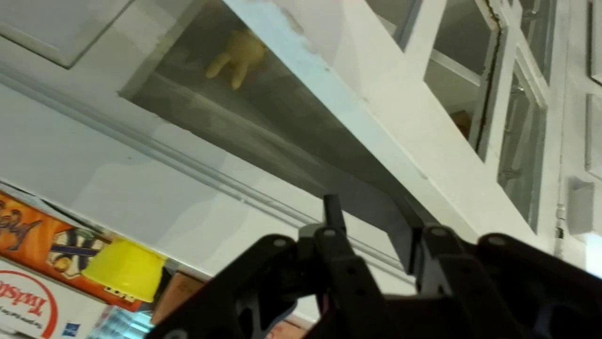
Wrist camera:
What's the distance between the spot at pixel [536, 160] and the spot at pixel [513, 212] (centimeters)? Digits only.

13.4

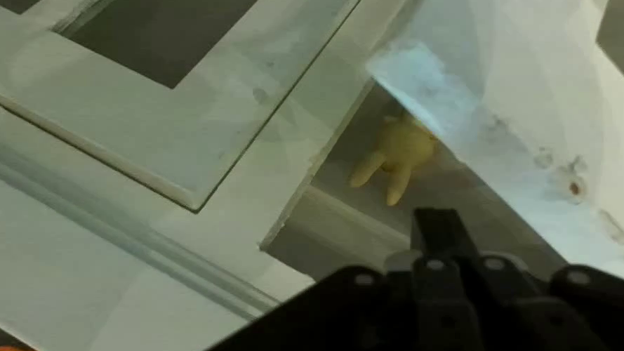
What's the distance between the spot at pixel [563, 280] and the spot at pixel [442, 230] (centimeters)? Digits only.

3.8

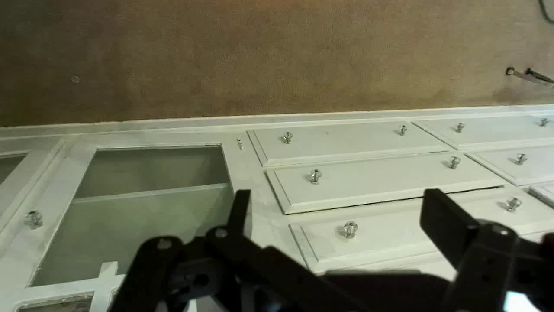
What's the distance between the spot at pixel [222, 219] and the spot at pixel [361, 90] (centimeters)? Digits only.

76.0

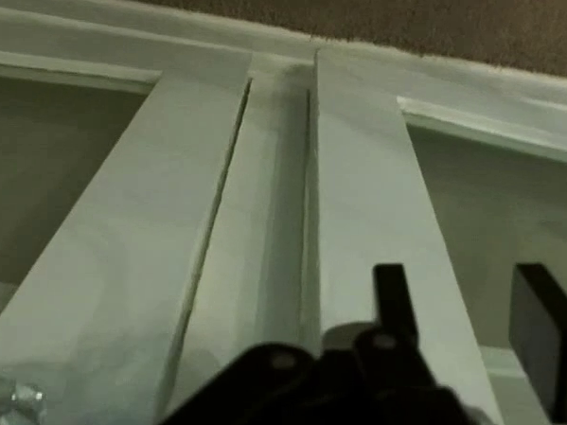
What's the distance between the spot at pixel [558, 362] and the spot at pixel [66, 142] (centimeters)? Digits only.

47.8

